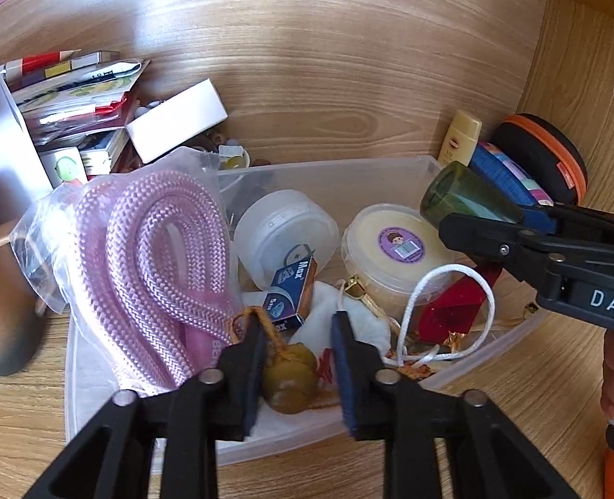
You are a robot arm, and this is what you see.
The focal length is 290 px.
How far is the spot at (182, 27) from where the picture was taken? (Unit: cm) ~18 cm.
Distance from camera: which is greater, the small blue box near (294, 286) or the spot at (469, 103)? The spot at (469, 103).
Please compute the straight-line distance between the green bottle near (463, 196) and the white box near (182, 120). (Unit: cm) ~19 cm.
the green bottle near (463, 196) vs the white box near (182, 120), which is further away The white box.
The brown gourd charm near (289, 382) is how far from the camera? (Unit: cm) ~9 cm.
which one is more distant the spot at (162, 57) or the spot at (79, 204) The spot at (162, 57).
